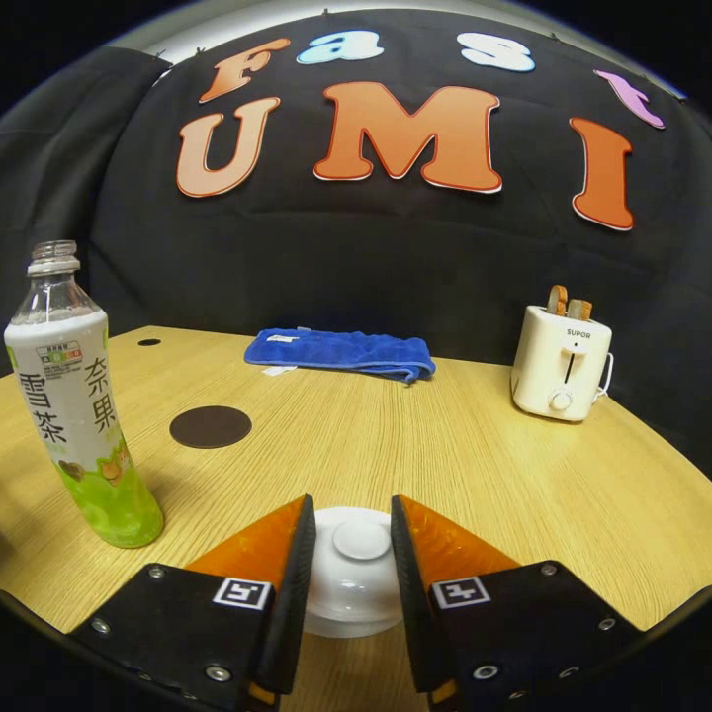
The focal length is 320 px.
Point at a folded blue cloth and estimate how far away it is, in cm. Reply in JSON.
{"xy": [339, 352], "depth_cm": 55.1}
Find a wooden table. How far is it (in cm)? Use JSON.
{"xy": [504, 465], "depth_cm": 26.7}
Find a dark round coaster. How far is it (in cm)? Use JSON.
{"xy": [209, 426], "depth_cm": 30.7}
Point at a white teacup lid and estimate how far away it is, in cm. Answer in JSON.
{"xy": [361, 541], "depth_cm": 11.1}
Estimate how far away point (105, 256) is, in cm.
69.2
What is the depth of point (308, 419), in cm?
34.5
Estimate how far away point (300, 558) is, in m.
0.09
